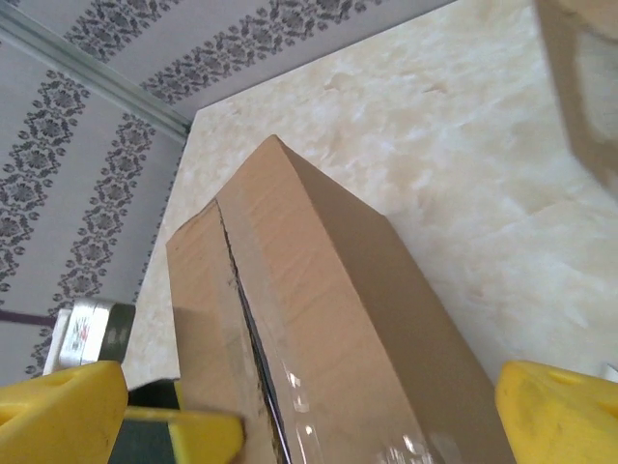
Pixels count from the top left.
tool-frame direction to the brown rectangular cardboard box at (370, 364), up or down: down
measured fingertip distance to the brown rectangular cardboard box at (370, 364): 3.2 inches
